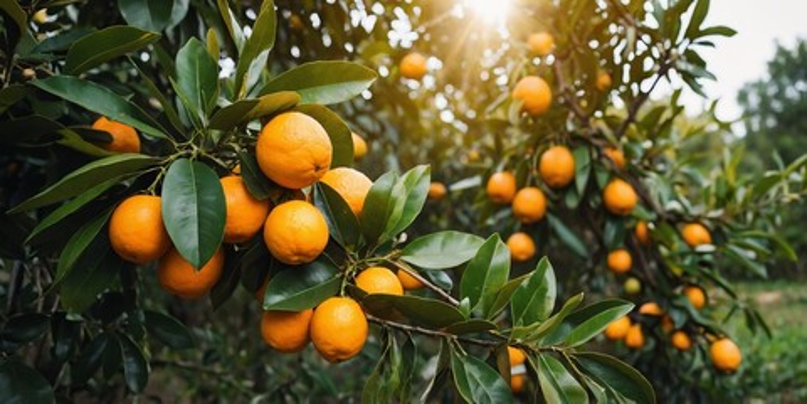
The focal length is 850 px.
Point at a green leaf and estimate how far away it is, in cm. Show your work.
Location: (101, 101)
Edges: (32, 81), (165, 130)
Size in pixels = sqrt((165 - 32)^2 + (130 - 81)^2) = 142 px
Real size ≈ 13.3 cm
Distance = focal length * real size / size in pixels = 850 * 13.3 / 142 = 79.6 cm
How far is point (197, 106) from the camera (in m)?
0.809
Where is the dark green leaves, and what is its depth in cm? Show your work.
Location: (194, 209)
Edges: (185, 159), (200, 266)
Size in pixels = sqrt((200 - 185)^2 + (266 - 159)^2) = 108 px
Real size ≈ 9.5 cm
Distance = focal length * real size / size in pixels = 850 * 9.5 / 108 = 74.8 cm
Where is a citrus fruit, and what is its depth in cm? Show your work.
Location: (293, 150)
Edges: (261, 132), (327, 169)
Size in pixels = sqrt((327 - 261)^2 + (169 - 132)^2) = 76 px
Real size ≈ 6.8 cm
Distance = focal length * real size / size in pixels = 850 * 6.8 / 76 = 76.1 cm
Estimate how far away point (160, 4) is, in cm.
92.9
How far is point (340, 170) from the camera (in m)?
0.876
